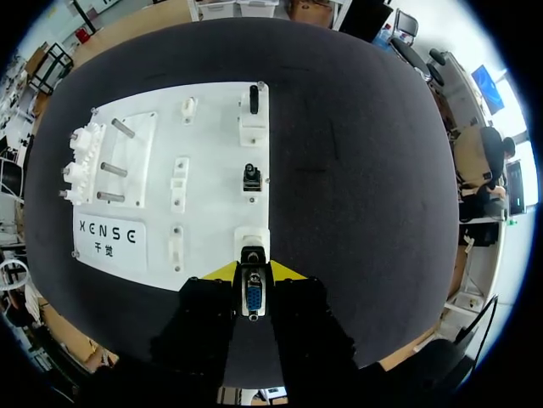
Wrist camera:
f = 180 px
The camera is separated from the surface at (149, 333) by 0.16 meters.
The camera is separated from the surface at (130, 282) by 0.17 meters.
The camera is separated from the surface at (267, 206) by 0.18 meters.
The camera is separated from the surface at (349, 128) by 0.21 meters.
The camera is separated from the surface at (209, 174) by 0.18 meters.
